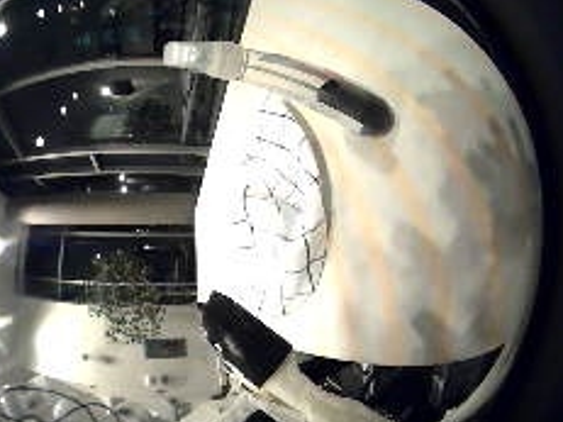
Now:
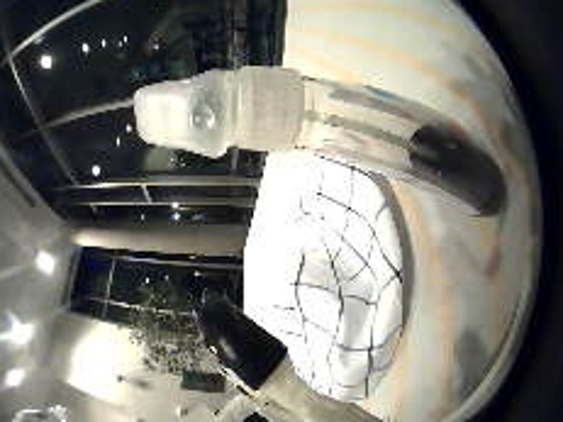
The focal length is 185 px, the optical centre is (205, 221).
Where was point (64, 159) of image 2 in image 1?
[10, 131]
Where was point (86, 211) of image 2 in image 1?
[31, 186]
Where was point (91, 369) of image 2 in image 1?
[55, 352]
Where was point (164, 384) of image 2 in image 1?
[129, 355]
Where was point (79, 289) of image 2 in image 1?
[30, 270]
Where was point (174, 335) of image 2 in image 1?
[132, 304]
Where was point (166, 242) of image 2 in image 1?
[112, 214]
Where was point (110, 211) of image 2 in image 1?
[56, 184]
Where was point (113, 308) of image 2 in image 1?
[68, 286]
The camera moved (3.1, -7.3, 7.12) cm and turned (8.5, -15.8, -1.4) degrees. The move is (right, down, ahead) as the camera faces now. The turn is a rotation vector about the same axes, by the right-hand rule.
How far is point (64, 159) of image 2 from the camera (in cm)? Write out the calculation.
Match in image 1: (10, 131)
Lens distortion: too large to triangulate
Depth ~ 256.1 cm
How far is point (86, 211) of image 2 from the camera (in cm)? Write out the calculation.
Match in image 1: (31, 186)
Lens distortion: too large to triangulate
Depth ~ 367.7 cm
